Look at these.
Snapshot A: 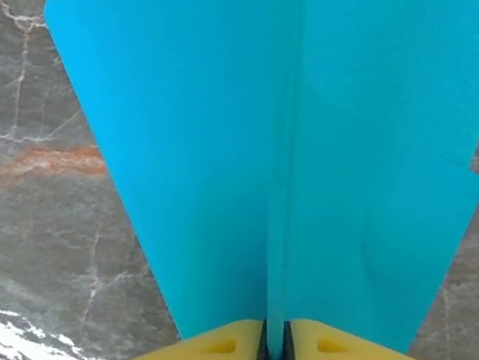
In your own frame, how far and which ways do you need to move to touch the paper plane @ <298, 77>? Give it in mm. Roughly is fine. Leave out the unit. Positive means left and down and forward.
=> -4, -41, 31
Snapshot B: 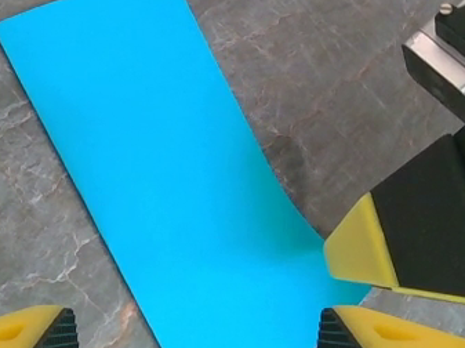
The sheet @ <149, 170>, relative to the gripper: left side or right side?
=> left
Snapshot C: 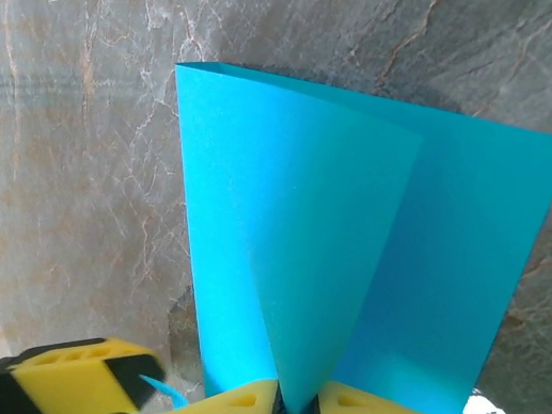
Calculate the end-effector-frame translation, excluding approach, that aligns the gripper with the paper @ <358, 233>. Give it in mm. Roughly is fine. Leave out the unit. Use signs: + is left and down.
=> -14, -32
